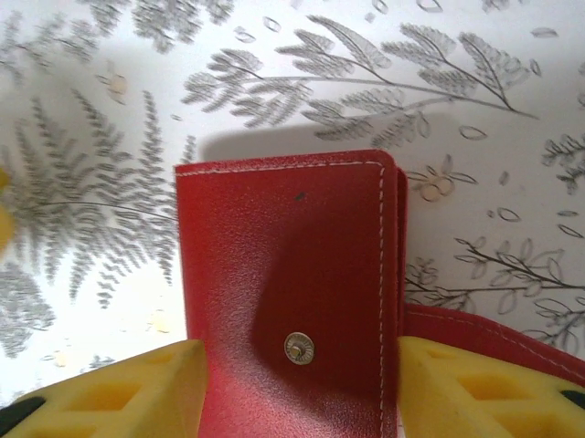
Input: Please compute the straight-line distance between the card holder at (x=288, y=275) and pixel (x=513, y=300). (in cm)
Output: Approx. 6.1 cm
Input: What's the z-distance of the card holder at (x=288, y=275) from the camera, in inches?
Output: Approx. 3.8 in
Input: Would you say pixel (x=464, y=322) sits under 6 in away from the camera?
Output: Yes
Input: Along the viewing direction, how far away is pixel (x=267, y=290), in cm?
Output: Approx. 9.9 cm
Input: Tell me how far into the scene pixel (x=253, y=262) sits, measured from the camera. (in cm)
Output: Approx. 10.0 cm
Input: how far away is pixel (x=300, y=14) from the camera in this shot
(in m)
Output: Approx. 0.110 m
